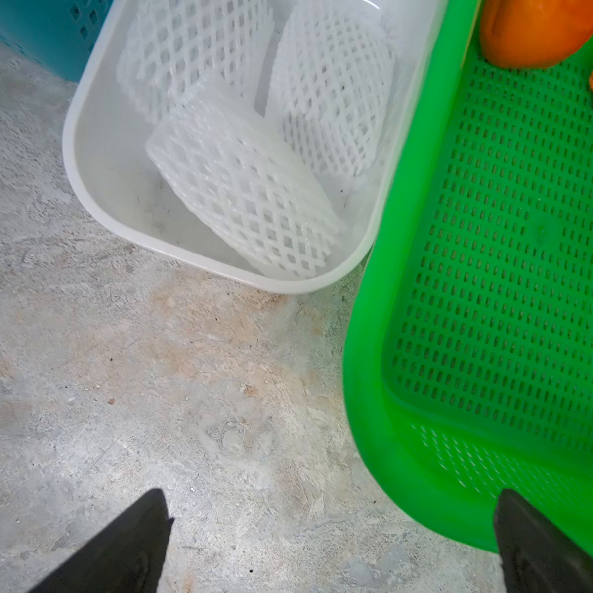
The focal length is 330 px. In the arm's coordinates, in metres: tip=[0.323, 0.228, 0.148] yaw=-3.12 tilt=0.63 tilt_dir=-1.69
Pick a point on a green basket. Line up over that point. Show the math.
Green basket: at (379, 462)
Going straight down, the gripper lands at: (307, 427)
Error right in the picture ≈ 0.025 m
Error up in the picture ≈ 0.001 m
Picture right, in the arm's axes = (cos(yaw), sin(yaw)) = (cos(-3.12), sin(-3.12)) = (-1.000, -0.022)
Picture up, in the arm's axes = (-sin(yaw), cos(yaw)) = (0.022, -1.000)
Move = error right × picture right + error up × picture up = 0.025 × (-1.000, -0.022) + 0.001 × (0.022, -1.000) = (-0.025, -0.002) m
Goal = tip + move = (0.323, 0.228) + (-0.025, -0.002) = (0.298, 0.226) m
Length of the move = √((-0.025)² + (-0.002)²) = 0.025 m
Lined up already (within 0.02 m)? 0.025 ≥ 0.02, so no
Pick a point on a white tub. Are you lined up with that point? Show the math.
White tub: at (82, 169)
Going straight down, the gripper lands at: (307, 427)
Error right in the picture ≈ -0.116 m
Error up in the picture ≈ 0.126 m
Picture right, in the arm's axes = (cos(yaw), sin(yaw)) = (cos(-3.12), sin(-3.12)) = (-1.000, -0.022)
Picture up, in the arm's axes = (-sin(yaw), cos(yaw)) = (0.022, -1.000)
Move = error right × picture right + error up × picture up = -0.116 × (-1.000, -0.022) + 0.126 × (0.022, -1.000) = (0.119, -0.123) m
Goal = tip + move = (0.323, 0.228) + (0.119, -0.123) = (0.442, 0.105) m
Length of the move = √(0.119² + (-0.123)²) = 0.171 m
Lined up (within 0.02 m)? 0.171 ≥ 0.02, so no
